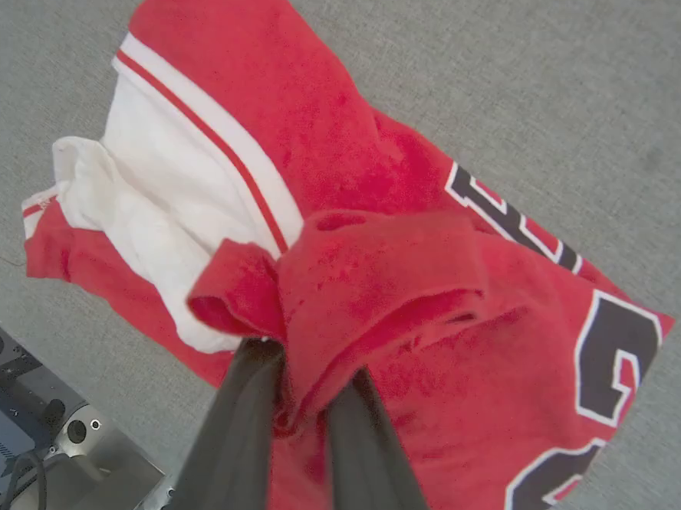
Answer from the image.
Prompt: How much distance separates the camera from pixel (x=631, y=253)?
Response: 168 millimeters

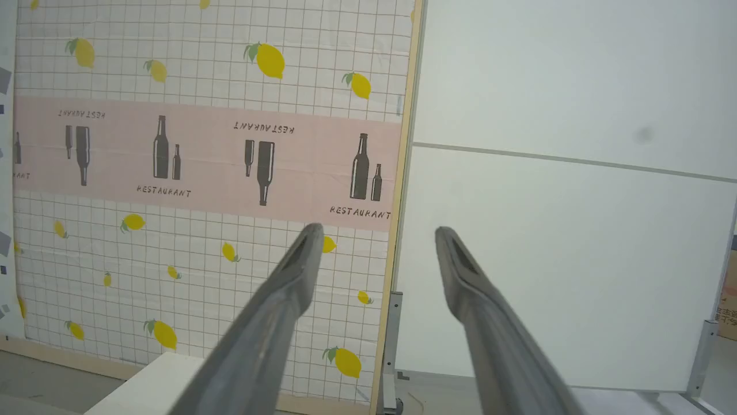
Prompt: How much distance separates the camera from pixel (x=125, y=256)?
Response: 875 millimeters

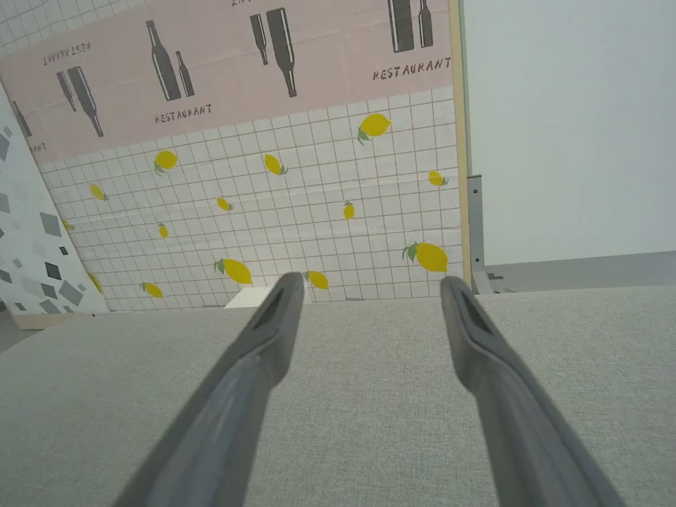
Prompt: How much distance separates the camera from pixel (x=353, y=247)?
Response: 971 millimeters

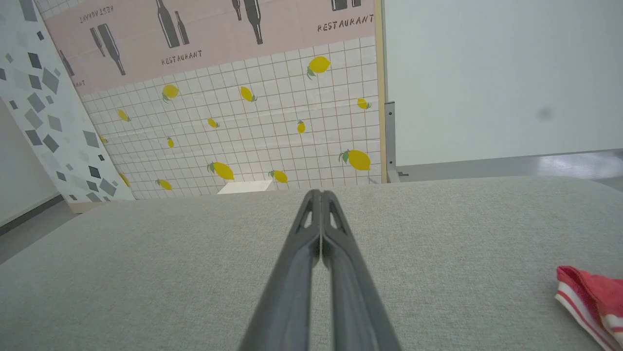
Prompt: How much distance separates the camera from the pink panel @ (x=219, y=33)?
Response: 813 millimeters

